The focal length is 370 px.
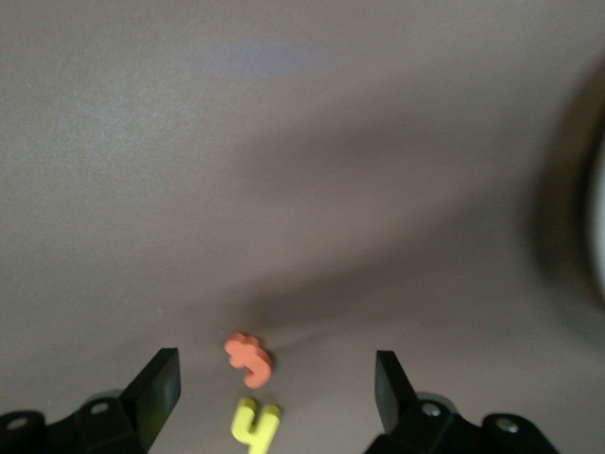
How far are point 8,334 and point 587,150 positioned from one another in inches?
12.26

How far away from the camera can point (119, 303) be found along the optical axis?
7.59 inches

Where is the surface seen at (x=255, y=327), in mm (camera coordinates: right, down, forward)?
(-26, 53, 197)

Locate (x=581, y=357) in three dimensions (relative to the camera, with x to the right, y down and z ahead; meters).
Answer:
(0.154, 0.072, 0.202)

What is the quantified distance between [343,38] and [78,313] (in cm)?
19.2

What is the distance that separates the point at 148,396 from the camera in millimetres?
121

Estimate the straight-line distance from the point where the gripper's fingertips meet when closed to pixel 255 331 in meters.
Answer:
0.04

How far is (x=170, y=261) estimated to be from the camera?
0.19m

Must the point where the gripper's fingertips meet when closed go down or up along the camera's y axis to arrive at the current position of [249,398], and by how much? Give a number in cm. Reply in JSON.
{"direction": "down", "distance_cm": 3.7}

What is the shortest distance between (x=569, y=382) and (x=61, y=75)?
307 millimetres

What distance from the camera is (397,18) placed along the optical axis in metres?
0.16

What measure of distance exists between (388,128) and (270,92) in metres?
0.06

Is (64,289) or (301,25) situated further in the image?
(64,289)

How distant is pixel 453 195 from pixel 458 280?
0.04 m

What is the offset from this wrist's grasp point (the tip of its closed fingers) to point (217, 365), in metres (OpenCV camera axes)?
(-0.038, 0.017, 0.039)

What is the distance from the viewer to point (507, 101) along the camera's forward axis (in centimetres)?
16.7

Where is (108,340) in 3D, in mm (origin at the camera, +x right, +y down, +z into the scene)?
(-108, 62, 199)

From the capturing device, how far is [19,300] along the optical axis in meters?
0.19

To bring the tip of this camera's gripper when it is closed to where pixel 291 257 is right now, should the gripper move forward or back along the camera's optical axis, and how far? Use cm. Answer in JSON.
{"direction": "forward", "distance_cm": 2.3}

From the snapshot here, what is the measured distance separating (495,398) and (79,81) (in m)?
0.27

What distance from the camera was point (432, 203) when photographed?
17.9 centimetres

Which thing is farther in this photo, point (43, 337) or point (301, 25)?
point (43, 337)

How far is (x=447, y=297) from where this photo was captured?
0.632 ft

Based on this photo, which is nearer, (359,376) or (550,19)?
(550,19)

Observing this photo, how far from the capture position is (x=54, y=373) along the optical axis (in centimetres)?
20.4
